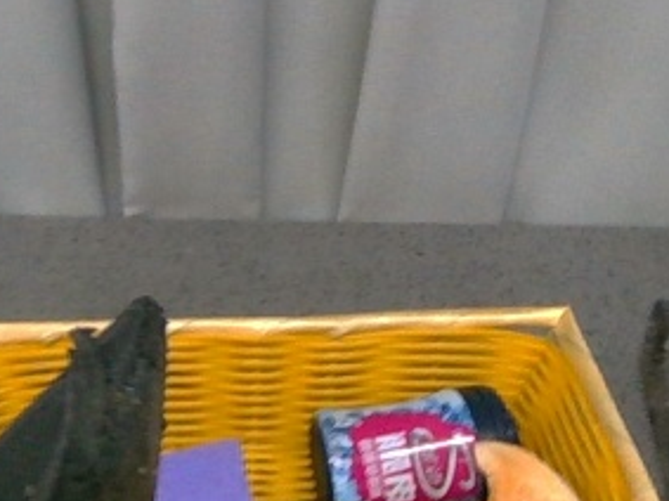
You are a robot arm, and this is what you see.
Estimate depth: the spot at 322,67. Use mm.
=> Somewhere near 492 millimetres.
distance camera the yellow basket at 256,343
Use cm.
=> I'd estimate 40.3 centimetres.
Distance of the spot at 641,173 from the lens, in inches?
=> It's roughly 21.8 inches from the lens.
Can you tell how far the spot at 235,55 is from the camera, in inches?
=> 18.5 inches or so.
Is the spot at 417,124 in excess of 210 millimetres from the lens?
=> yes
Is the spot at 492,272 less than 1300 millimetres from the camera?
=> yes
